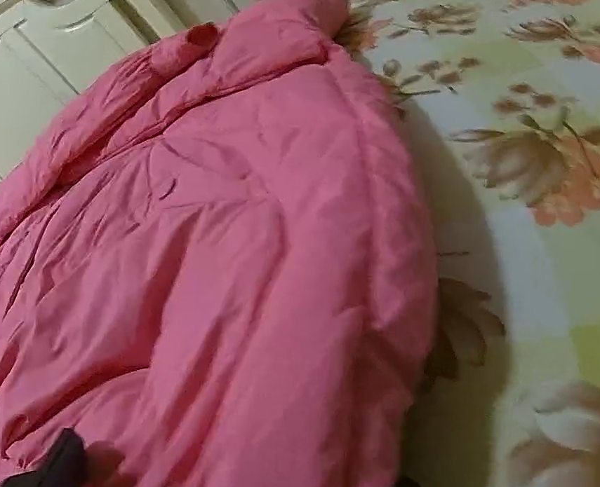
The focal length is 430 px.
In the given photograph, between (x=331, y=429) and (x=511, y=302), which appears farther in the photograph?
(x=511, y=302)

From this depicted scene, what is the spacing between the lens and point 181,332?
13.0cm

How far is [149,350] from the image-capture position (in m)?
0.14

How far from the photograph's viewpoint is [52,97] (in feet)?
4.20

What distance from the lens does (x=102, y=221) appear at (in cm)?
26.0

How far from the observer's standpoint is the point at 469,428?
107 mm

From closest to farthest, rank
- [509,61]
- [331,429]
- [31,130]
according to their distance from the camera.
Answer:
[331,429] < [509,61] < [31,130]

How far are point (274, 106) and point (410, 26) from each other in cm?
18.9

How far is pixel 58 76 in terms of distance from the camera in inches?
48.17

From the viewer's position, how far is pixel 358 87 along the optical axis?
205 mm

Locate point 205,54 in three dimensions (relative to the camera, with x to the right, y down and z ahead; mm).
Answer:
(-77, -177, 367)

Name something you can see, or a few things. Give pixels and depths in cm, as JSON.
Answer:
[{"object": "white headboard", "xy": [8, 55], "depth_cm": 114.1}]

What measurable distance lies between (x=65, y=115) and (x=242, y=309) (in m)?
0.40

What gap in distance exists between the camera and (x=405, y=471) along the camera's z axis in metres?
0.11

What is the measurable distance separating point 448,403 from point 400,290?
0.04 m

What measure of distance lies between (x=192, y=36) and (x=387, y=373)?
0.36 meters

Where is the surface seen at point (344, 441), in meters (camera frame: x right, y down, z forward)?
(0.011, 0.043, 0.088)

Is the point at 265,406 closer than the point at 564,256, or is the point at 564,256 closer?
the point at 265,406
